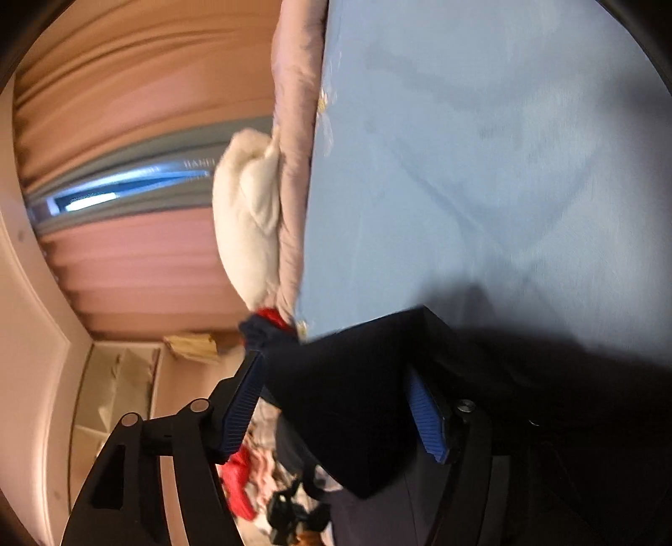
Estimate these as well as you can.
Tell me how far into the scene the surface at <275, 184> sits, measured from the camera. 45.6 cm
What is the Euclidean distance between the surface at <233, 430> and the surface at <275, 184>? 46.4 cm
In this picture, how far from the camera is the surface at <233, 125>? 97.0 cm
Length of the straight line joining the surface at <262, 213> and the surface at <495, 249>? 46.4 cm
Does the camera see the surface at <272, 457> from a shorter distance than the surface at <262, 213>? no
How much extra depth does the surface at <205, 218> have over the surface at <233, 430>? 109.4 cm
depth of the surface at <495, 249> 8.8 cm
